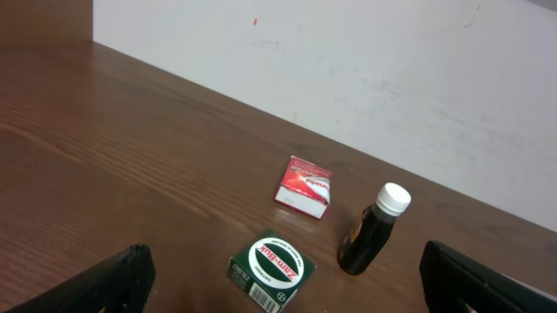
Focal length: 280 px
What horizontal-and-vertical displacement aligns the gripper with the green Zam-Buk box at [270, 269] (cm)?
left: 1.0 centimetres, down: 13.3 centimetres
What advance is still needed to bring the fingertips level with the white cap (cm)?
16.2 centimetres
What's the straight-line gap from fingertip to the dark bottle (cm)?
22.8 centimetres
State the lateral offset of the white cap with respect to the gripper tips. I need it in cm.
right: 11.1 centimetres
